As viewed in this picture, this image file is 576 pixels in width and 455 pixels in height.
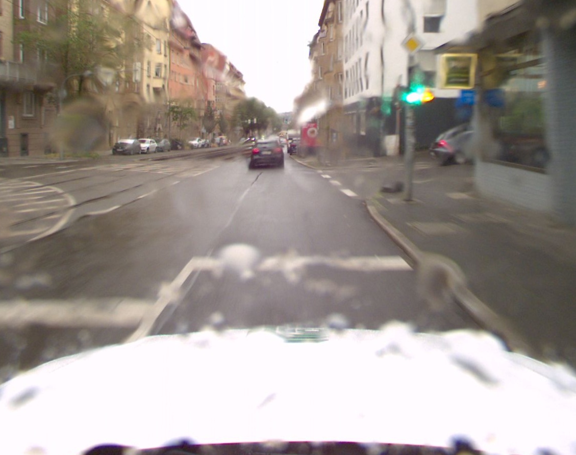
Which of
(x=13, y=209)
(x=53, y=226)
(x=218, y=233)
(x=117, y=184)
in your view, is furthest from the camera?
(x=117, y=184)

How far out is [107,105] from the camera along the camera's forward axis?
47.9 meters

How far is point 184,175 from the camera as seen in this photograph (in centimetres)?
1970

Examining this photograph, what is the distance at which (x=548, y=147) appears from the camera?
7.67 meters

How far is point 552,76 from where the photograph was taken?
729 centimetres

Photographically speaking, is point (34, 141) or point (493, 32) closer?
point (493, 32)

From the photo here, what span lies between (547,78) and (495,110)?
3.81m

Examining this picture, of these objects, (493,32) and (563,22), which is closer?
(563,22)

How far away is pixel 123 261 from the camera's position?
6.49m

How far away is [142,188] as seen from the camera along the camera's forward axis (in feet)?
47.9

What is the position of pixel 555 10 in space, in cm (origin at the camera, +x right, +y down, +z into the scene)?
(404, -322, 708)

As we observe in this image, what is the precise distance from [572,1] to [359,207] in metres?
5.67

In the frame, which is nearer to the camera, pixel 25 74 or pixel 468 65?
pixel 468 65

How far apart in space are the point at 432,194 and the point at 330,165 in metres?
11.3

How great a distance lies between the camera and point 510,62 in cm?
1090

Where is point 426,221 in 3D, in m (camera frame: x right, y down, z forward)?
(2.36, -0.15, 8.62)

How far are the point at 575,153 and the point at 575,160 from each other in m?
0.12

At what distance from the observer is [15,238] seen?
7.64 m

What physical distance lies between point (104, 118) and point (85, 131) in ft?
15.0

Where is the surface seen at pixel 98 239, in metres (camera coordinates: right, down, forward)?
(-2.93, 0.15, 7.74)

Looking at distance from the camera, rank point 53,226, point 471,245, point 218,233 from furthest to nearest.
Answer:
1. point 53,226
2. point 218,233
3. point 471,245

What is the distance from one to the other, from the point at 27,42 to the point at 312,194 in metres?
26.4

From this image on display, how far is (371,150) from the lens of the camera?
27239mm
